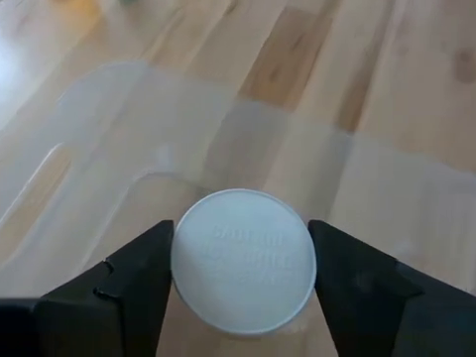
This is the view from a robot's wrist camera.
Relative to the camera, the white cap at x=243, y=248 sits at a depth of 9.5 centimeters.
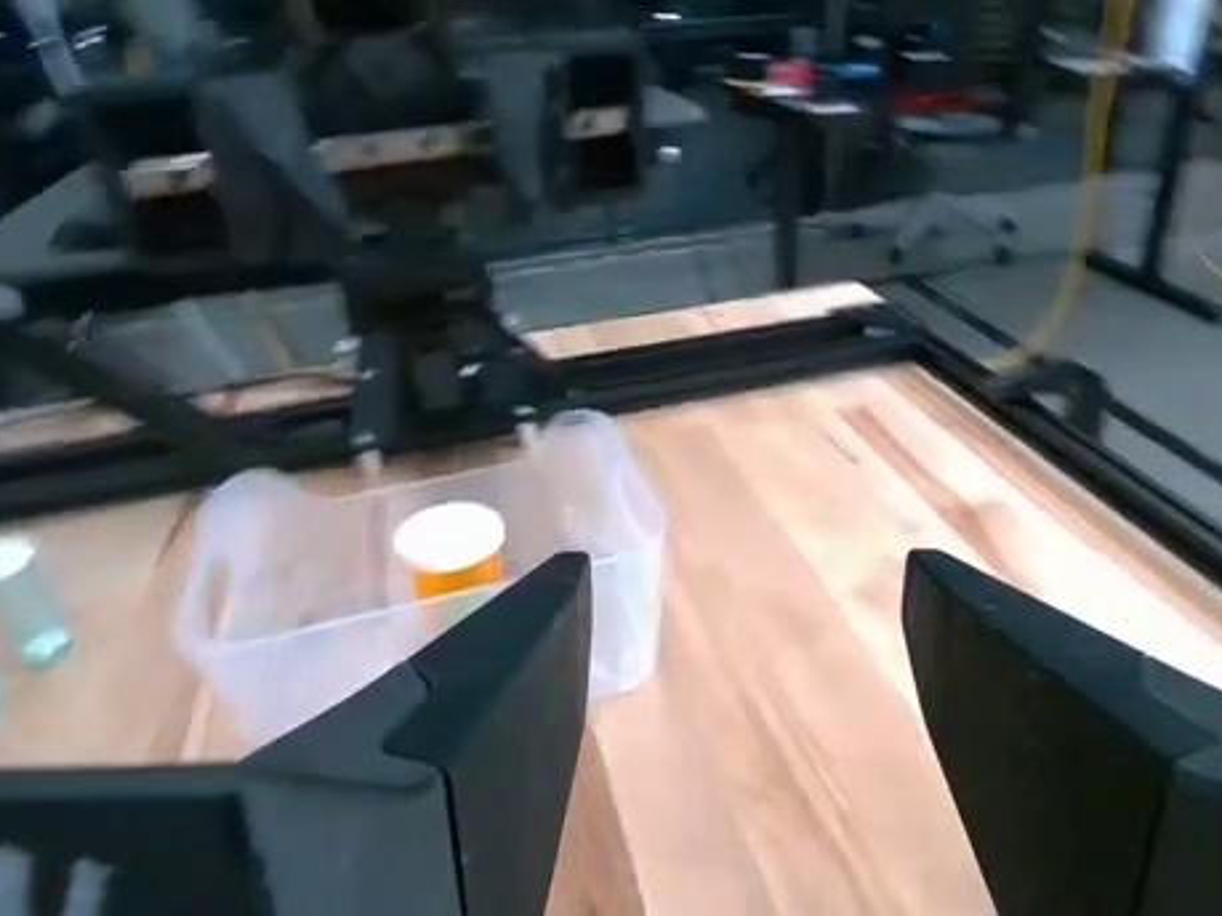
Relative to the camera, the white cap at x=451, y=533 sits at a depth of 38.3 centimeters.
